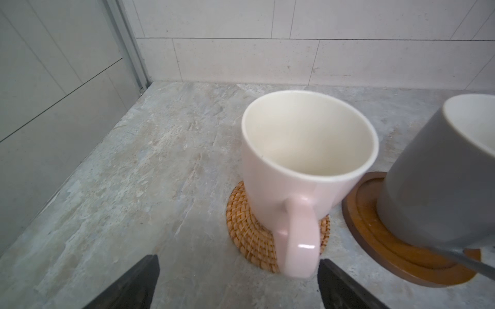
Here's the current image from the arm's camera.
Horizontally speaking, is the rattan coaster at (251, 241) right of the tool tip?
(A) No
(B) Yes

(B) Yes

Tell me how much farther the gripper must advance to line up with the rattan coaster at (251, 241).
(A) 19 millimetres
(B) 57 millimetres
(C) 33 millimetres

(B) 57 millimetres

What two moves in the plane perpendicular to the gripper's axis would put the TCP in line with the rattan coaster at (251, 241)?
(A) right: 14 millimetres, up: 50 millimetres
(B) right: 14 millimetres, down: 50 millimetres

(B) right: 14 millimetres, down: 50 millimetres

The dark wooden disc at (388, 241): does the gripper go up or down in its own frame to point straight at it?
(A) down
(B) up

(A) down

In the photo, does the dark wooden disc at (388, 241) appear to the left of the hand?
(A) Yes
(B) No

(B) No

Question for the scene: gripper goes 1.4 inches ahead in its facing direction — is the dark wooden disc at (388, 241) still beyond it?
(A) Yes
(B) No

(A) Yes

